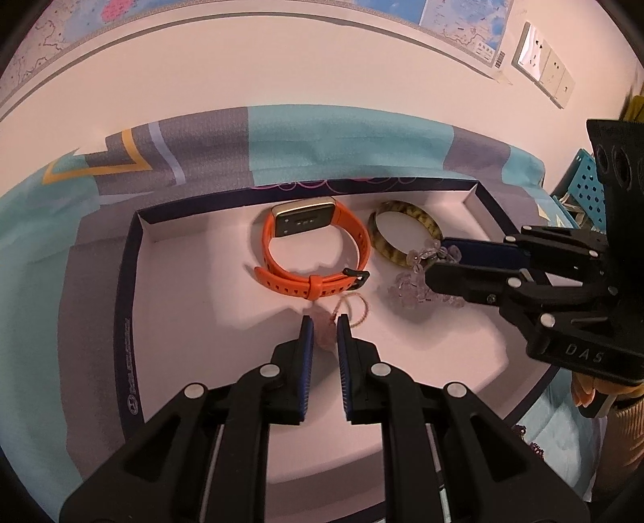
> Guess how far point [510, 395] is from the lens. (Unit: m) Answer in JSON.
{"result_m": 0.118}
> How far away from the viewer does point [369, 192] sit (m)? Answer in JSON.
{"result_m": 0.177}
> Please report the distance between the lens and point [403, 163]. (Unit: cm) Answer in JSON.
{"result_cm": 27.1}
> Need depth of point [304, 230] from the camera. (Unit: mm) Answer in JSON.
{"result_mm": 163}
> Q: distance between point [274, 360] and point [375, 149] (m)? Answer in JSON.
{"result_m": 0.238}
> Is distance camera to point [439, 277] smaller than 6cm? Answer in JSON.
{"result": false}
